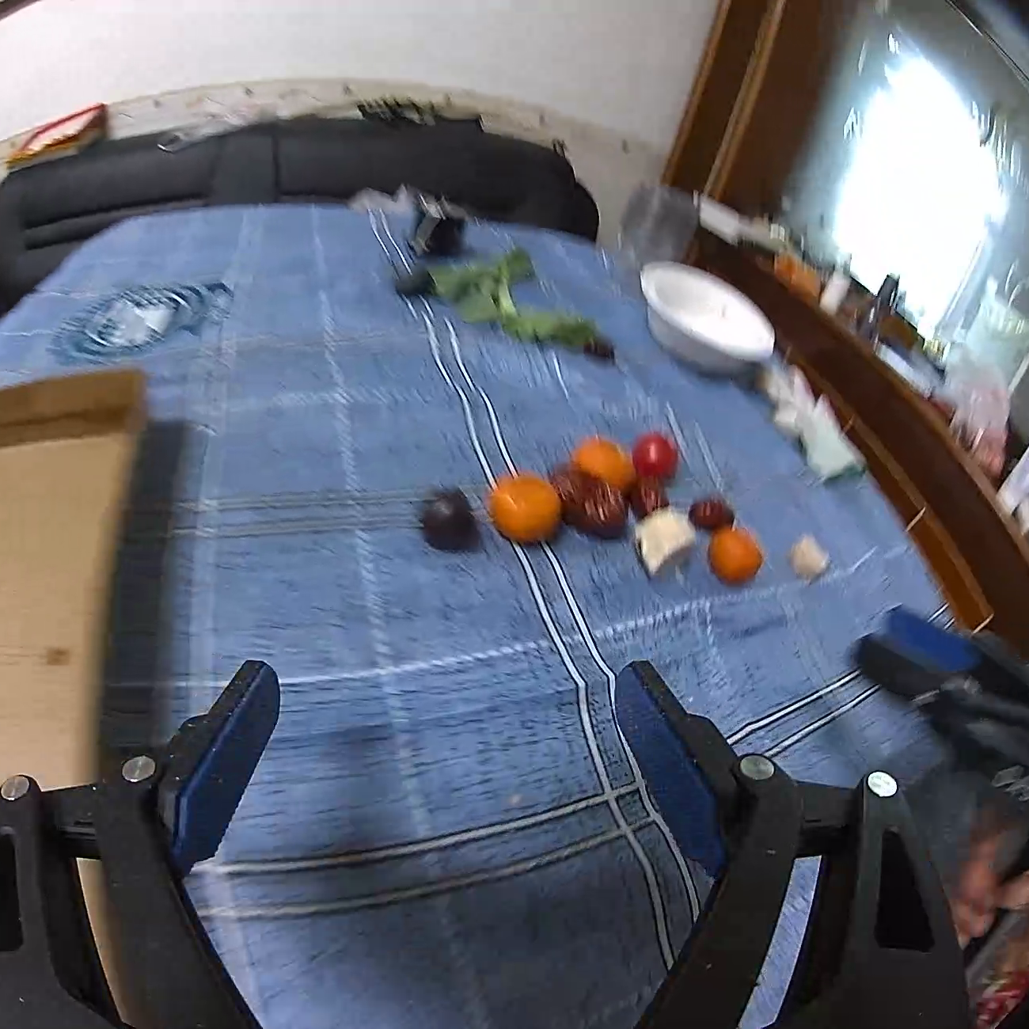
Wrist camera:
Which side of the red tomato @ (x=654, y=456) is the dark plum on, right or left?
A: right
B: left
B
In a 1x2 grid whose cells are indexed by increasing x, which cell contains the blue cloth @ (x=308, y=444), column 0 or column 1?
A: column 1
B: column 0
B
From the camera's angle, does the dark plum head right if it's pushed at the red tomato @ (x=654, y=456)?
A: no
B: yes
B
